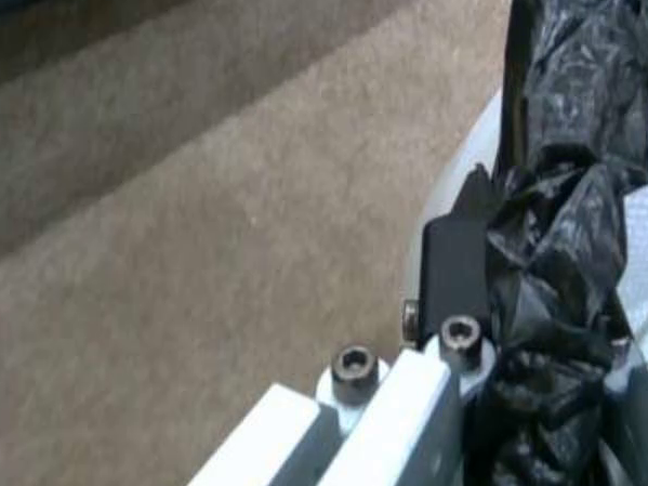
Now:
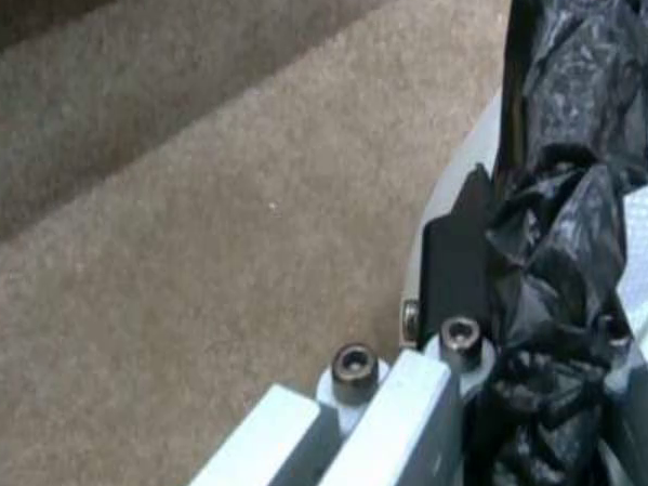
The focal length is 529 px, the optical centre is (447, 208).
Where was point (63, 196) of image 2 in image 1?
[60, 214]
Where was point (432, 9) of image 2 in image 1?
[394, 45]
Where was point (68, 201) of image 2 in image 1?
[66, 219]
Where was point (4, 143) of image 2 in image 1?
[4, 168]
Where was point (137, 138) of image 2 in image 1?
[128, 161]
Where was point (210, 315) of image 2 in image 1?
[199, 317]
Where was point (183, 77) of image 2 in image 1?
[169, 107]
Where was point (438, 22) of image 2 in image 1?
[400, 56]
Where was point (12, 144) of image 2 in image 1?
[12, 169]
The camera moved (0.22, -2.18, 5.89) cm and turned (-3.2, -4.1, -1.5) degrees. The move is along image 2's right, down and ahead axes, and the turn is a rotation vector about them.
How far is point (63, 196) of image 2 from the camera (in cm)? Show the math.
Match in image 1: (60, 214)
Lens distortion: small
Without the rotation = (60, 214) rotated by (3.2, 4.1, 1.5) degrees = (115, 176)
Disparity in x = 115 − 63 = 52 px
Pixels from centre = 115 − 447 = -332 px
Depth = (focal length × move right − pixels from centre × move ahead) / disparity = (529 × 0.22 − (-332) × 5.89) / 52 = (116.38 − (-1955.48)) / 52 = 2071.86 / 52 = 39.8 cm
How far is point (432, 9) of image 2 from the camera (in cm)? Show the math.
Match in image 1: (394, 45)
Lens distortion: small, but non-square pixels can throw off triangulation
Estimated depth ≈ 58.3 cm
